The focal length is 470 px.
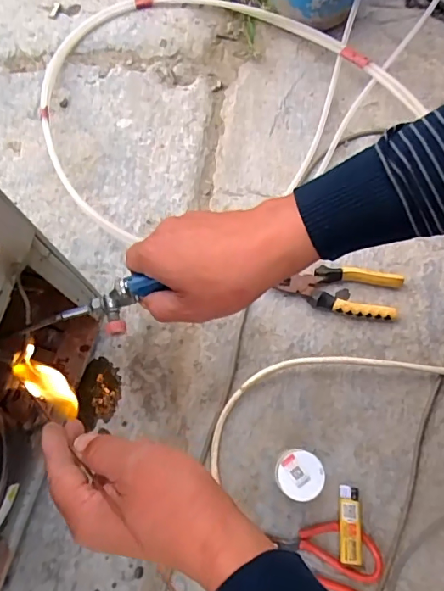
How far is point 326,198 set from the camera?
0.309 metres

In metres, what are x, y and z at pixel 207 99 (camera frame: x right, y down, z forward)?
(-0.023, -0.313, 0.742)

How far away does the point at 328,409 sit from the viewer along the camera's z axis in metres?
0.617

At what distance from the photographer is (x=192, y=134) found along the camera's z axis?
0.724m

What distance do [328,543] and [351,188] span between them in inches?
17.76

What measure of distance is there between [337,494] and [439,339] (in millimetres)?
238

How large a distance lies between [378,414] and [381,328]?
111mm

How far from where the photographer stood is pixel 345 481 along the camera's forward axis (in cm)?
58.4

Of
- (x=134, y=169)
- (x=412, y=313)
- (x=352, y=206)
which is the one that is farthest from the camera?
(x=134, y=169)

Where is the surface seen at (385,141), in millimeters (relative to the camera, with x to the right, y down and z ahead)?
(106, -100, 303)

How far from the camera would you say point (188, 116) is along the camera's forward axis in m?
0.735

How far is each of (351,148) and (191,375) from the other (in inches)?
16.33

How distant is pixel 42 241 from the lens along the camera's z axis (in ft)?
1.321

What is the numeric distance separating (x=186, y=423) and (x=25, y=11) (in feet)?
2.475

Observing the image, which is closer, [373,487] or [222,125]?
[373,487]

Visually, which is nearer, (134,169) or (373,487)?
(373,487)

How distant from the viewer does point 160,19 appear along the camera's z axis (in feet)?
2.589

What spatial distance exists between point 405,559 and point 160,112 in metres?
0.694

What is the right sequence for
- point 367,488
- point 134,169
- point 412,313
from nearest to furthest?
point 367,488, point 412,313, point 134,169

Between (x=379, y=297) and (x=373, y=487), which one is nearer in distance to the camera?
(x=373, y=487)

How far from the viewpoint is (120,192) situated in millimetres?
694

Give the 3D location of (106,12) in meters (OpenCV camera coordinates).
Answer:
(-0.195, -0.480, 0.781)

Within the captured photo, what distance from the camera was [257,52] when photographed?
751mm
